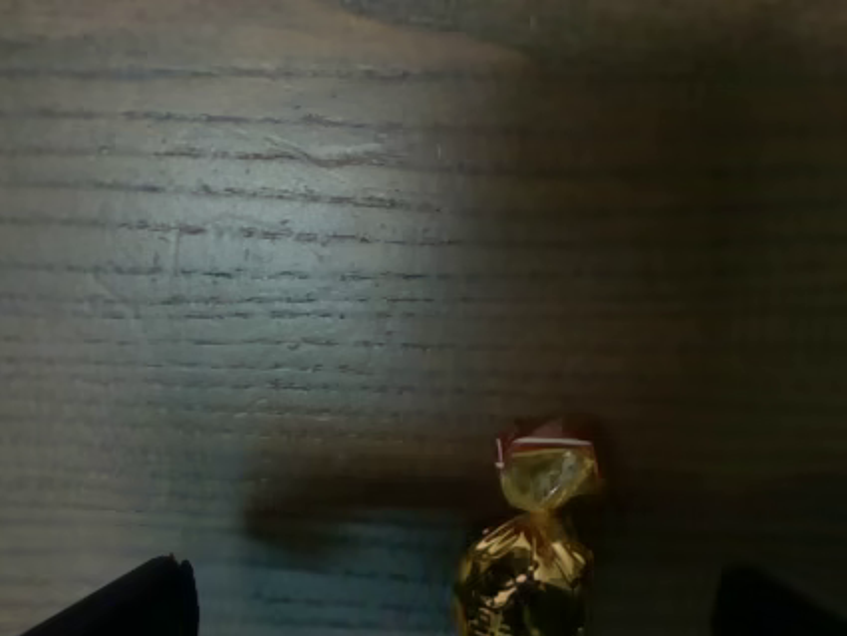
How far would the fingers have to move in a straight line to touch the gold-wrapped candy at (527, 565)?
1.0 cm.
